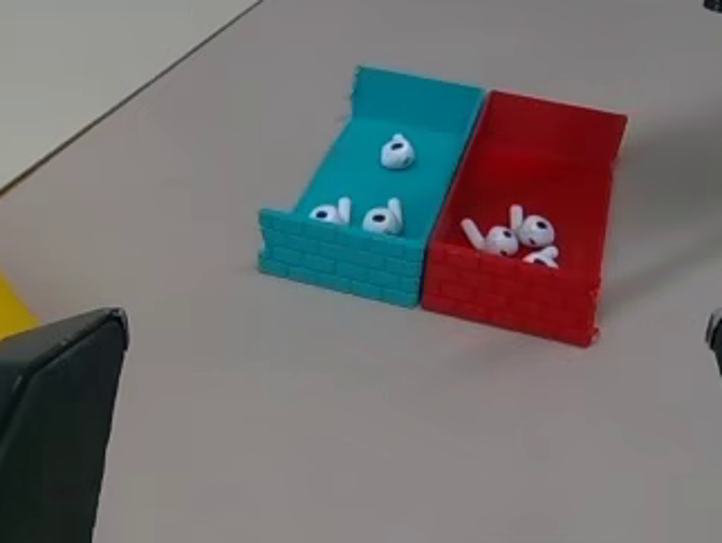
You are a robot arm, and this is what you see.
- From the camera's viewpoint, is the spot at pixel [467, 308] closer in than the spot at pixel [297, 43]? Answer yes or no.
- yes
